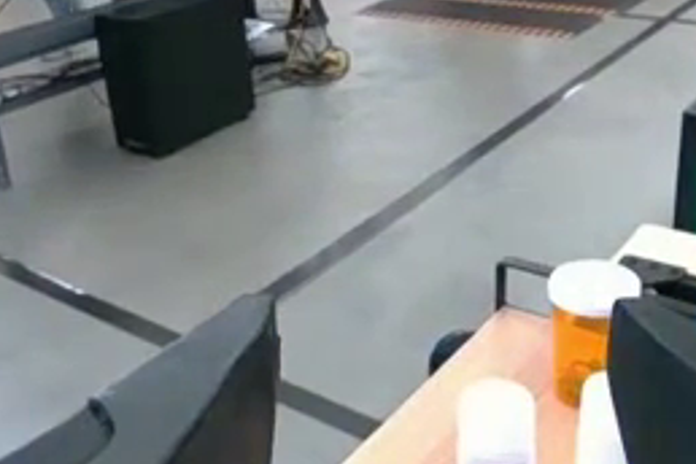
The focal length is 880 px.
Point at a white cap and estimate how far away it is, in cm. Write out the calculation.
Position in the image: (581, 287)
Endpoints: (548, 288), (640, 288)
Apparent span = 640 - 548 = 92 px
Actual span: about 4.6 cm
Distance = focal length * actual span / apparent span = 880 * 4.6 / 92 = 44.0 cm
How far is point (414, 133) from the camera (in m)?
3.529
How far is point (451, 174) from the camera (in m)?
3.151
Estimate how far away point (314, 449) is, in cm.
191.2
